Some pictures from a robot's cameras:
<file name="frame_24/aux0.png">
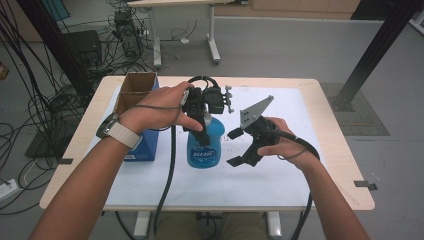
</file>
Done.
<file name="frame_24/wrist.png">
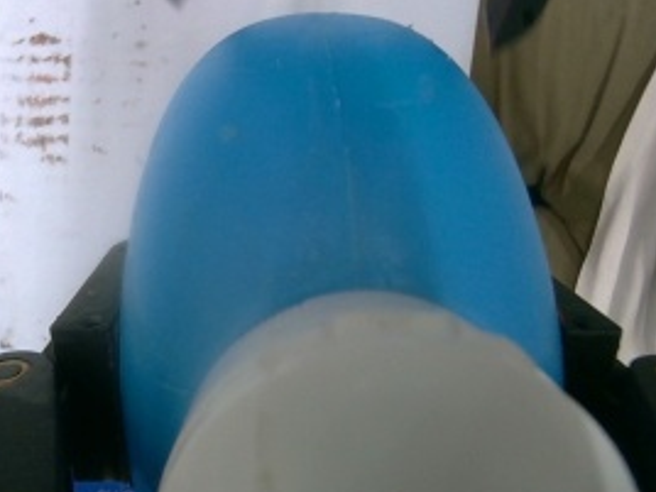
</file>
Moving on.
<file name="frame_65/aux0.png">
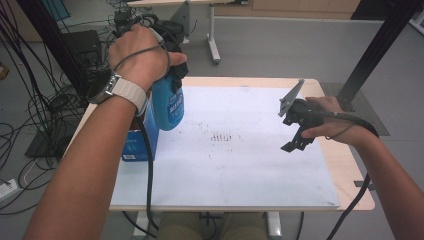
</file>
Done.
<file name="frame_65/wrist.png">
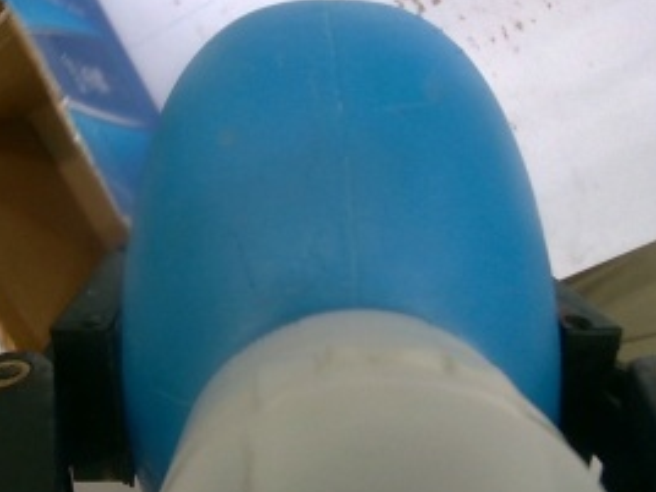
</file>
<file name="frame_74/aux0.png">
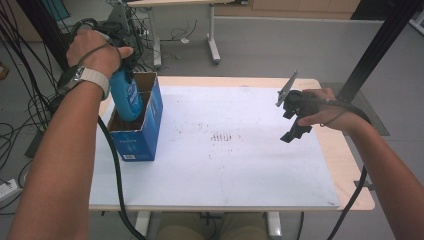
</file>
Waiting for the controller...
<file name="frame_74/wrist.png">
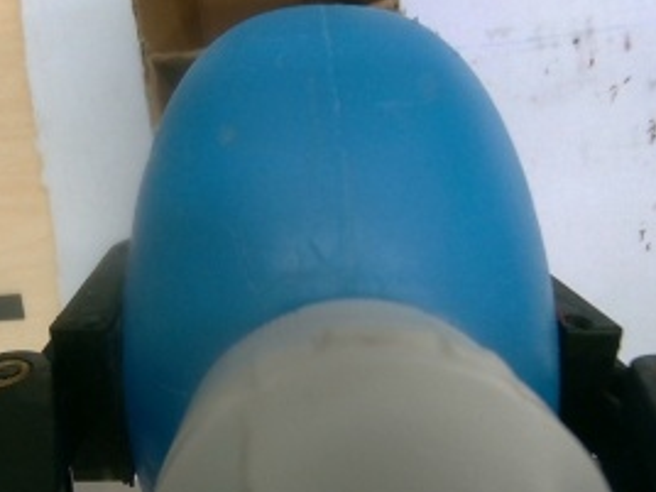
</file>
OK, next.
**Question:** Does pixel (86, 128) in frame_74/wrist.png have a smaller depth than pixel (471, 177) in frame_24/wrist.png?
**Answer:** no

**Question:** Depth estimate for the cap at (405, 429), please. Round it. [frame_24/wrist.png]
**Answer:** 2 inches

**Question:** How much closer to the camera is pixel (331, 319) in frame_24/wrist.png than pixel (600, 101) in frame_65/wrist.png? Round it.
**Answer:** 13 inches

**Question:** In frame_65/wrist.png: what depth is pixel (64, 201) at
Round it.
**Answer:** 15 inches

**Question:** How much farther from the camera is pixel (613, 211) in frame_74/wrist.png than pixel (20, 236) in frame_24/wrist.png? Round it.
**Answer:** 4 inches

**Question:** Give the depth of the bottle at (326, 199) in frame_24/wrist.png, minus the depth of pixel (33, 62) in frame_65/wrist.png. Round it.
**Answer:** -8 inches

